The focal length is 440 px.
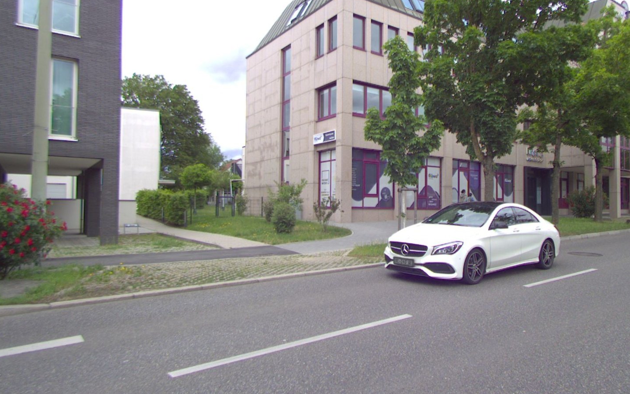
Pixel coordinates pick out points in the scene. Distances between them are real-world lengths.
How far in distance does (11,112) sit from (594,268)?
55.6ft

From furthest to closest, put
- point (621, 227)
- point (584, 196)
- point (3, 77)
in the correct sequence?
point (584, 196) → point (621, 227) → point (3, 77)

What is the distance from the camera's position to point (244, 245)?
1395 cm

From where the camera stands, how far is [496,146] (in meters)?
15.2

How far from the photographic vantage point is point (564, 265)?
30.1ft

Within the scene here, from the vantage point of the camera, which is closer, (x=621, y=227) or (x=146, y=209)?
(x=621, y=227)

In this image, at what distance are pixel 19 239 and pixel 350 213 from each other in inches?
606

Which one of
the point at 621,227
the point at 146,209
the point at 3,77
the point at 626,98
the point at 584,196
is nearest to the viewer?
the point at 3,77

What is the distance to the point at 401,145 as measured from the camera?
12533 mm

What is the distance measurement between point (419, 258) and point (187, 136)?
54.4 m

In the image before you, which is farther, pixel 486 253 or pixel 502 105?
pixel 502 105

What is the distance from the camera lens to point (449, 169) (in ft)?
82.8

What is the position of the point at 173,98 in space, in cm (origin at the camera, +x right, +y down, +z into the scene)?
(-1705, -1151, 5418)

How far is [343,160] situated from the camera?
69.7 feet

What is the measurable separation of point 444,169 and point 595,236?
1035 cm

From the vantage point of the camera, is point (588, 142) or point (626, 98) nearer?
point (626, 98)

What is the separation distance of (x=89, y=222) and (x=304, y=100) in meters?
12.1

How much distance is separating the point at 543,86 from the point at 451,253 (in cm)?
1316

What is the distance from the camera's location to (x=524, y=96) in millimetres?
16562

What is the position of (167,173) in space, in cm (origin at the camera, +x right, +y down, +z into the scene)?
(-1543, -238, 4720)

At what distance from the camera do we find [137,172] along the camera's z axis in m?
39.6

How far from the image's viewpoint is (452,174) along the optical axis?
2536 cm

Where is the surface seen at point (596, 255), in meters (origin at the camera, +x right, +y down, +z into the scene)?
(7.23, 1.45, 10.76)
